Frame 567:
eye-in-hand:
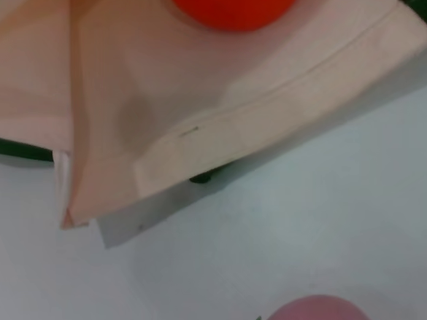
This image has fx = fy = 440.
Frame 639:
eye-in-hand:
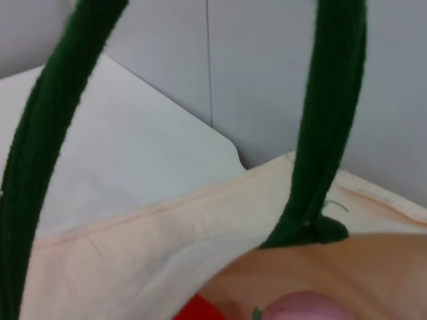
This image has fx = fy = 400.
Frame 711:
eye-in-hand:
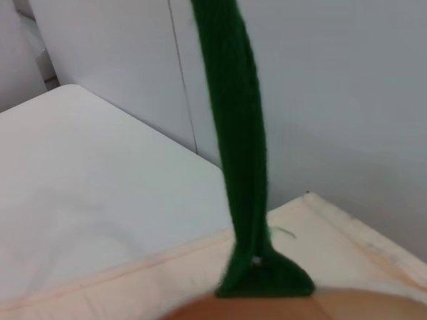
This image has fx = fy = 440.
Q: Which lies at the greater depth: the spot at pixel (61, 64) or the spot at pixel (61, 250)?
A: spot at pixel (61, 64)
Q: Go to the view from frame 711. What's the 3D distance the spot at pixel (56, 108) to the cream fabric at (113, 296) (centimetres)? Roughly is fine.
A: 40
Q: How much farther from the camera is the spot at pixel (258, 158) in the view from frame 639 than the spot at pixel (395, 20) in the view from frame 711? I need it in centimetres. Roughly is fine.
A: 21
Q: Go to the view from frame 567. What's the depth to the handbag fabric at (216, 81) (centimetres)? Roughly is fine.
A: 32
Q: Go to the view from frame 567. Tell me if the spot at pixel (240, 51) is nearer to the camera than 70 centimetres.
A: Yes.
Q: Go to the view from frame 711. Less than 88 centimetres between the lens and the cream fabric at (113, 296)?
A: Yes.
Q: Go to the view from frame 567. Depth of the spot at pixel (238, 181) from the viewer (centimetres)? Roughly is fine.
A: 30
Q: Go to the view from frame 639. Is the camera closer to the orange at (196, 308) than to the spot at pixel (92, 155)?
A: Yes.
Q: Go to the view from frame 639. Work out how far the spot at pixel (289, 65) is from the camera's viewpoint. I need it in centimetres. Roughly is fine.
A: 39
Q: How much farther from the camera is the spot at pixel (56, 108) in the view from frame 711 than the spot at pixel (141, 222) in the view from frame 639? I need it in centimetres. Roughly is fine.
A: 28
